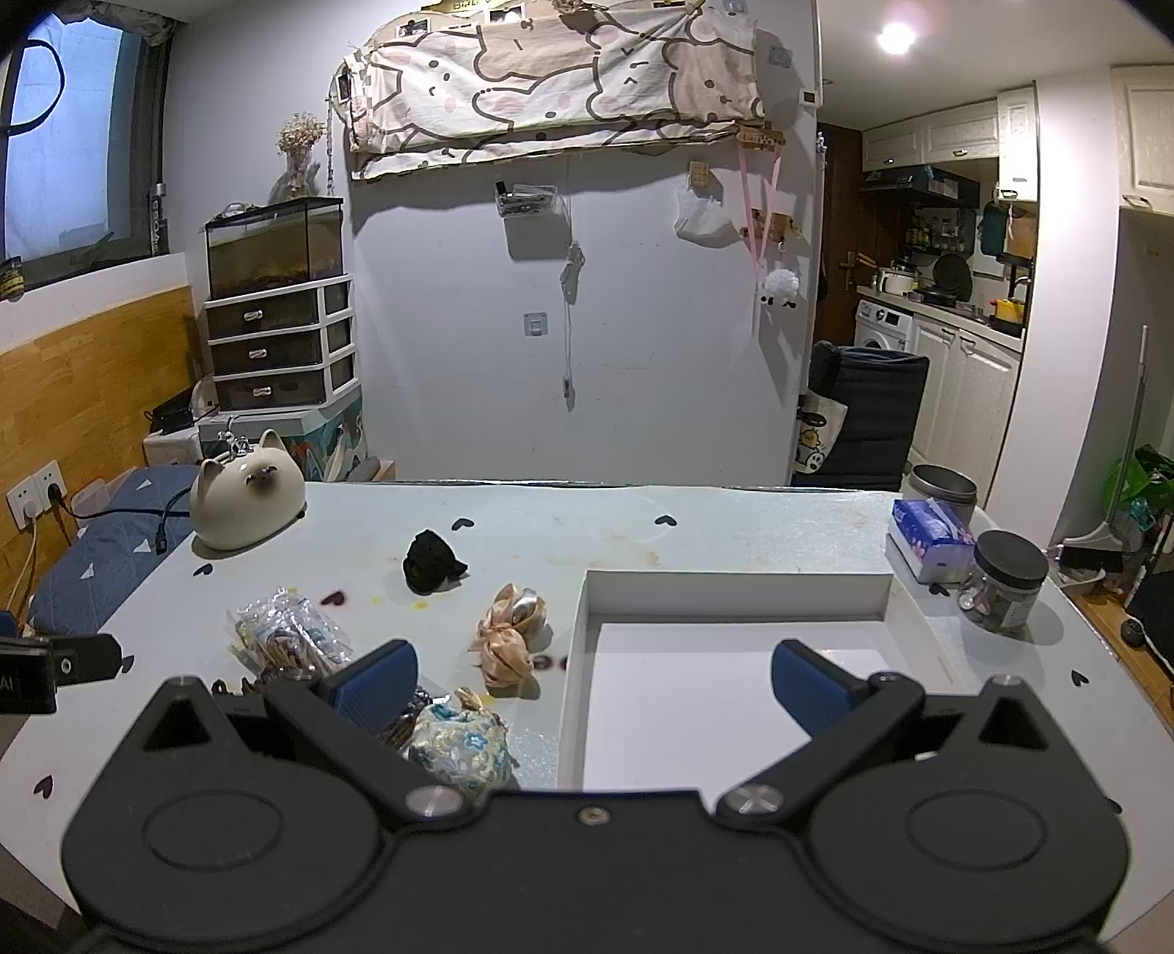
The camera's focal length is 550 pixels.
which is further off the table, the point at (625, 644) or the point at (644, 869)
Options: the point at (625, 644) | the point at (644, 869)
the point at (644, 869)
